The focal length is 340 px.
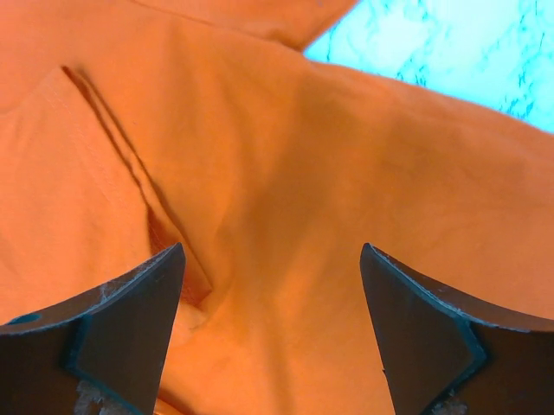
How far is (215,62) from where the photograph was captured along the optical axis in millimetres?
171

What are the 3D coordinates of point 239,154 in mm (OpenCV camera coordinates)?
(-19, -28, 174)

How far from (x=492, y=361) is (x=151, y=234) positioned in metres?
0.16

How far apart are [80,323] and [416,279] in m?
0.09

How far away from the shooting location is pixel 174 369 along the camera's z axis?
19.0 centimetres

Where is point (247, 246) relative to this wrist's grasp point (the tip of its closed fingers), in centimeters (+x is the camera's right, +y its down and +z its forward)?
(-1.3, 0.0, 3.0)

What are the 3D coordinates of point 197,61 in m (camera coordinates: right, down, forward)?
(-0.040, -0.075, 0.172)

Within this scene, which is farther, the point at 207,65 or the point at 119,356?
the point at 207,65

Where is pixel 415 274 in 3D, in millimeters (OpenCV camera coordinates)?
(45, 21, 108)

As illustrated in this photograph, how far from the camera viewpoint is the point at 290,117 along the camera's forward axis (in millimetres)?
169

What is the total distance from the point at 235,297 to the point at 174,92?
0.11m

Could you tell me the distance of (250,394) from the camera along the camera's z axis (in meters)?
0.19

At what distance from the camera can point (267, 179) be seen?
0.17 metres

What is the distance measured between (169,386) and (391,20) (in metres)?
0.23

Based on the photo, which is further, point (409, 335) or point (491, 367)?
point (409, 335)

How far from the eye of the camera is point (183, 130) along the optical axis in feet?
0.58

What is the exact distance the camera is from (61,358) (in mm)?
66

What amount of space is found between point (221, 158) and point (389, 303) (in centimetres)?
10.8

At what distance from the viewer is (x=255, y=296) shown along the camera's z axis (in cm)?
18.2

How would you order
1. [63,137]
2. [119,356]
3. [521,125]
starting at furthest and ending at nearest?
[63,137] > [521,125] > [119,356]

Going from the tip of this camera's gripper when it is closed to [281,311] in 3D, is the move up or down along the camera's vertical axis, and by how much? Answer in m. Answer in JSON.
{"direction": "down", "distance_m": 0.035}

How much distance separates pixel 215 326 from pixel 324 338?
0.195ft

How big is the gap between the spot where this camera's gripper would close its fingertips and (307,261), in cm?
3.6

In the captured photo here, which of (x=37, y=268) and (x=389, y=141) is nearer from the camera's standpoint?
(x=389, y=141)

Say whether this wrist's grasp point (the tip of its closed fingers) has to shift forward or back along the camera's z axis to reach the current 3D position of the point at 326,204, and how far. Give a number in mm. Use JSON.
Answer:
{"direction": "forward", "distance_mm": 25}

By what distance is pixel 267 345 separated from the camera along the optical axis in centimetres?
18.5

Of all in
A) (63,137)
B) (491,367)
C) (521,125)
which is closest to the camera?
(491,367)
